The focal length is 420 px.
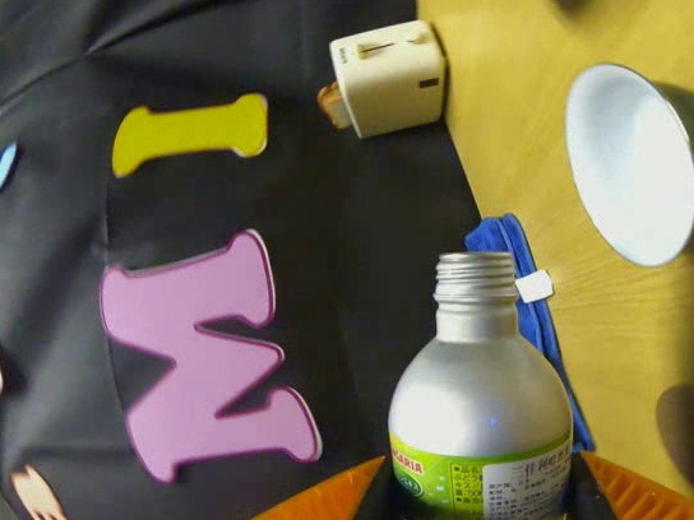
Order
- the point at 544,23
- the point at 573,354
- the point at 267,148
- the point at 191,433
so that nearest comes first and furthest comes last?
the point at 544,23, the point at 573,354, the point at 191,433, the point at 267,148

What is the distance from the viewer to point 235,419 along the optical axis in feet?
1.66

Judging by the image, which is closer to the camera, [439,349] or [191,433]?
[439,349]

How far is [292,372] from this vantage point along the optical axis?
53.2 cm

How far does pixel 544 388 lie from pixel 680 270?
0.488ft

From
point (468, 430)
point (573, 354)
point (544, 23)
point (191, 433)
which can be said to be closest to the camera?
point (468, 430)

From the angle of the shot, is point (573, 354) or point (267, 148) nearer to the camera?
point (573, 354)

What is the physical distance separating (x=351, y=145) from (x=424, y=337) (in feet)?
1.25

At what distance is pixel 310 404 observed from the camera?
0.51 metres

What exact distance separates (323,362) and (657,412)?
1.354ft

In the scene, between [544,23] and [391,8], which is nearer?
[544,23]

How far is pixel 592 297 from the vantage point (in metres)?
0.30

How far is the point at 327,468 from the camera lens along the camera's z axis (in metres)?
0.48

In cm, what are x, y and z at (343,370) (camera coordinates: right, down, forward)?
(-1.0, 16.6, 53.4)

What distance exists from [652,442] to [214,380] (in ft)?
1.72

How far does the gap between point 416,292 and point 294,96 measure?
1.577ft

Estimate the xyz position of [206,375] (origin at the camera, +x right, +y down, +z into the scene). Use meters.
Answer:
(-0.209, 0.175, 0.536)

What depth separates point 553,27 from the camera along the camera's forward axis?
221 millimetres

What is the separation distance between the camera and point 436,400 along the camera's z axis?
106 mm

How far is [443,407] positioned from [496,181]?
0.44 m

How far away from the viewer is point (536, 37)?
254 mm

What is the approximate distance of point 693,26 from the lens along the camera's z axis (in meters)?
0.10

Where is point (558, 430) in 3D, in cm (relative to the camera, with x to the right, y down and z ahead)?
(5.8, 5.7, 9.7)
